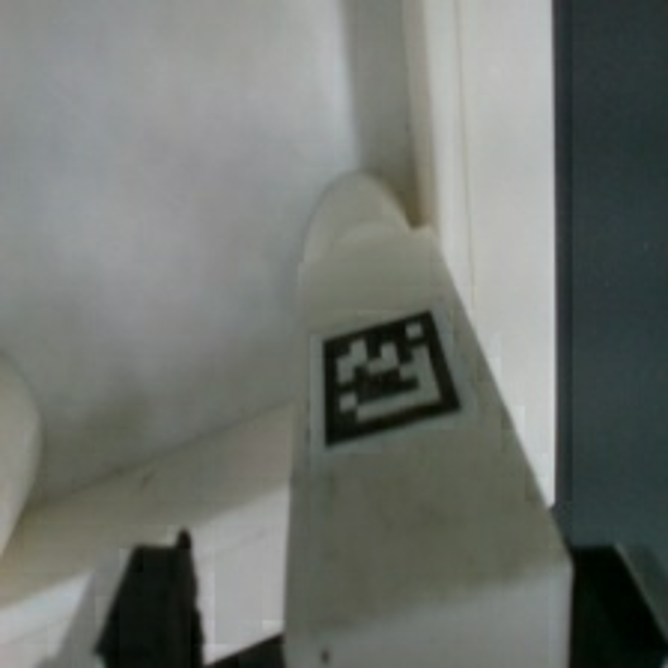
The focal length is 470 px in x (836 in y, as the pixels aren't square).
<question>Pick the nearer of point 251,90 and point 439,335. Answer in a sentence.</question>
<answer>I'd say point 439,335.</answer>
<question>I'd like the distance from the camera to point 475,117. Tell me briefly.</question>
<answer>About 10.9 centimetres from the camera.</answer>
<question>What's the range from the camera to point 418,377? Tell me briefly.</question>
<answer>Roughly 7.9 centimetres.</answer>
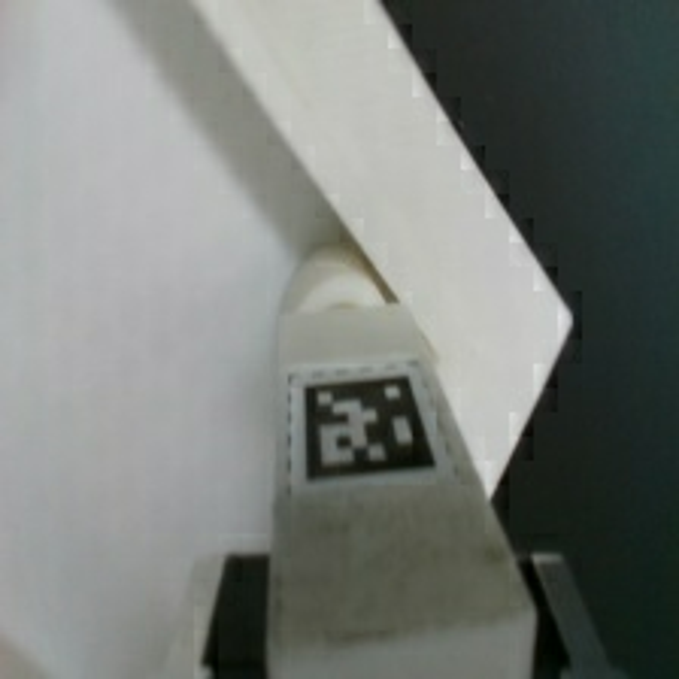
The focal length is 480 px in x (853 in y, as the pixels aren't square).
<question>Pick the nearer of point 319,122 and point 604,598. Answer in a sentence.</question>
<answer>I'd say point 319,122.</answer>
<question>I'd like the distance from the camera to point 71,431. Tell me briefly.</question>
<answer>About 14.6 centimetres from the camera.</answer>
<question>What's the range from the camera to point 25,89? Tell me briefly.</question>
<answer>Roughly 13.0 centimetres.</answer>
